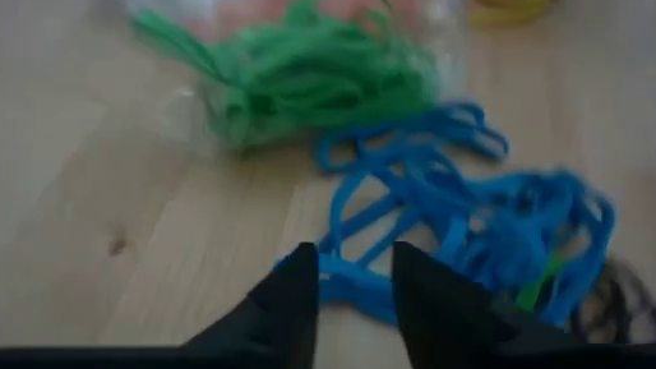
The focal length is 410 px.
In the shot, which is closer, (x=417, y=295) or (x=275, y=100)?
(x=417, y=295)

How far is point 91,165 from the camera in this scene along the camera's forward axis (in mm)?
155

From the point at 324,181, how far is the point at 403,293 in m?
0.083

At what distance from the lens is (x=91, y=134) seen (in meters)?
0.163

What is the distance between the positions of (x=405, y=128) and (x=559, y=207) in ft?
0.229

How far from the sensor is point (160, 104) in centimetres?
17.7

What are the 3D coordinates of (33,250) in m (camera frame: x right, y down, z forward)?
(-0.098, 0.022, 0.135)

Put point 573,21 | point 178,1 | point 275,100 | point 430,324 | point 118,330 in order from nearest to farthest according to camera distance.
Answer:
point 430,324 < point 118,330 < point 275,100 < point 178,1 < point 573,21

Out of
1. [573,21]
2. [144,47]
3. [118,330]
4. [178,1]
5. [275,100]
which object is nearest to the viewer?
[118,330]

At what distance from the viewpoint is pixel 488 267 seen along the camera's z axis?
13.9 cm

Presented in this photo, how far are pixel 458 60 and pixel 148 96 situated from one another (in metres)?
0.161

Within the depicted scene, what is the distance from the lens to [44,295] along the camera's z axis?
12.8 cm

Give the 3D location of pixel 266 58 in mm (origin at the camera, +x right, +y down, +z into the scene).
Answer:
(-21, -43, 140)

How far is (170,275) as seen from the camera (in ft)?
0.453

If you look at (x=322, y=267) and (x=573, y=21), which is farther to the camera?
(x=573, y=21)

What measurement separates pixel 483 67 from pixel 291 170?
0.132 metres

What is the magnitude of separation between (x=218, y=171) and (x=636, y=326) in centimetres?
17.1

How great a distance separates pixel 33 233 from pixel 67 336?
0.039 metres

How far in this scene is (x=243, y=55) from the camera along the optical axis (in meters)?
0.140

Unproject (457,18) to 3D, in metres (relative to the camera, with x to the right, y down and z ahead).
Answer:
(0.079, -0.101, 0.252)

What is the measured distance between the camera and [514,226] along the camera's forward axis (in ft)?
0.498

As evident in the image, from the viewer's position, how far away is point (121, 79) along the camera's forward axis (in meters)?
0.181

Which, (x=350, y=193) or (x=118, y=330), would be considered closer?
(x=118, y=330)
